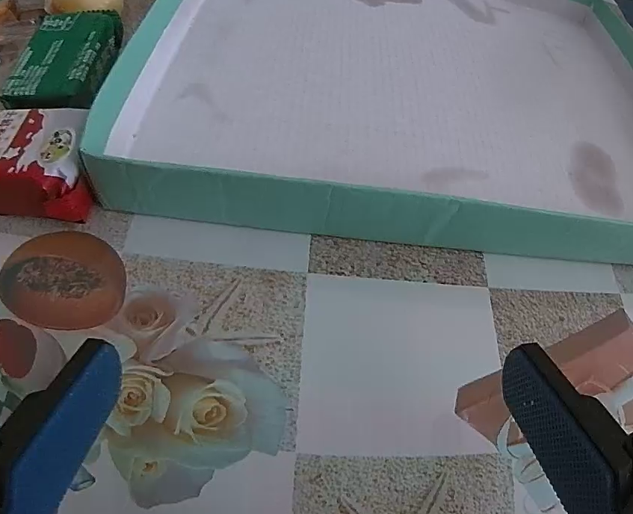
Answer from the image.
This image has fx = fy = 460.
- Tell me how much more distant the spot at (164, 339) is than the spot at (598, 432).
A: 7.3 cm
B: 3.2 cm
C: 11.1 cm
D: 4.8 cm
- A
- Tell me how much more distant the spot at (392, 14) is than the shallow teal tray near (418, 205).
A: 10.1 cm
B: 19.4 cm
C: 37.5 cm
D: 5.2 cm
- A
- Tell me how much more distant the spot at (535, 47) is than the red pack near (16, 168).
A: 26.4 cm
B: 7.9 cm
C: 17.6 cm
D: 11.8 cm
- D
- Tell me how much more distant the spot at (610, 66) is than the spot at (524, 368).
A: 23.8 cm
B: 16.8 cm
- B
